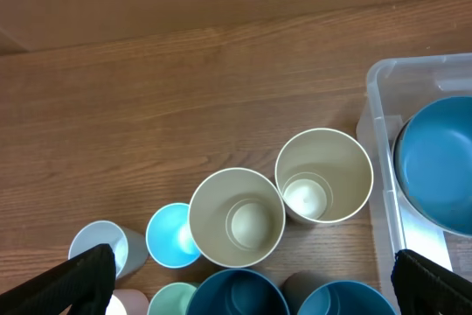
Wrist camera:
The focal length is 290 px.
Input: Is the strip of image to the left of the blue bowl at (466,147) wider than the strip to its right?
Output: Yes
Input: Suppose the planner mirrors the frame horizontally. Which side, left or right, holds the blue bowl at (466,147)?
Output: Left
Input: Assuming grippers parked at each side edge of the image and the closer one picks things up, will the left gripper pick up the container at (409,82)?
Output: No
